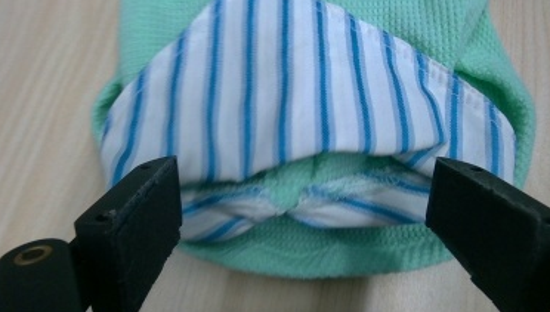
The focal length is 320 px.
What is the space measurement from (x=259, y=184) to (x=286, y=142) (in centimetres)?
1.6

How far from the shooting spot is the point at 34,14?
0.528 feet

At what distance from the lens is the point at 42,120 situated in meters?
0.146

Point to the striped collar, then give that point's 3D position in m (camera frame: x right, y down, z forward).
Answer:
[296,101], at (0.007, -0.018, 0.108)

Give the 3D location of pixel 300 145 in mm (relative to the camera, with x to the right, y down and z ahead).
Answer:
(8, -3, 103)

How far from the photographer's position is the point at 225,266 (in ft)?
0.419

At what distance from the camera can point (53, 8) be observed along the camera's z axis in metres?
0.162

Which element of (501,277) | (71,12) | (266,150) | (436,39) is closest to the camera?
(501,277)

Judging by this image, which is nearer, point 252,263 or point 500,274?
point 500,274

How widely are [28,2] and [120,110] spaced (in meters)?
0.105

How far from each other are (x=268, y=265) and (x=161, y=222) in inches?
2.30

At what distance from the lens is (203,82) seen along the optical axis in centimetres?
11.6

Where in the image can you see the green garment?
[377, 21]

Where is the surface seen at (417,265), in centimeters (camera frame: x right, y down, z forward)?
(5.5, 4.2, 12.4)

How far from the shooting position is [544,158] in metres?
0.136

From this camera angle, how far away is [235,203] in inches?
4.09

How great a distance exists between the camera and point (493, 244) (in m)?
0.068

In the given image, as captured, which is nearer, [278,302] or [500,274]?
[500,274]
